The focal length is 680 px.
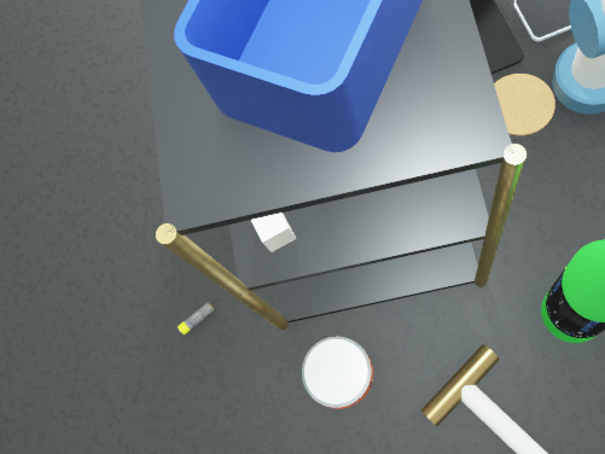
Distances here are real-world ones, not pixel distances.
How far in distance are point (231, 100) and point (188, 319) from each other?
0.464m

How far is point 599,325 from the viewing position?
0.685m

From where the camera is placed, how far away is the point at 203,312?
89.5 centimetres

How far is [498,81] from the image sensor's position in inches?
36.46

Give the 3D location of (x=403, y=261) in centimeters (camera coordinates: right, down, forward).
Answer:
(13.0, 4.4, 86.8)

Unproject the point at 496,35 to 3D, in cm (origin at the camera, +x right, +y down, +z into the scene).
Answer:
(27.2, -26.8, 94.3)

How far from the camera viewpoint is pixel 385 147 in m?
0.498

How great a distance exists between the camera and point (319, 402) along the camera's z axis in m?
0.814

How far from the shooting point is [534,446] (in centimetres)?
76.1

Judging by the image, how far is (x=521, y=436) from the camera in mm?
765

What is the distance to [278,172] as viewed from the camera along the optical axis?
508 mm

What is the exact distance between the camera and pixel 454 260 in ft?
2.808

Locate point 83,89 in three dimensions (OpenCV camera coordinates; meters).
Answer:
(-0.328, -0.206, 1.052)

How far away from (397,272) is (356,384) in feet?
0.502

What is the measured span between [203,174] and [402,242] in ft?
0.788
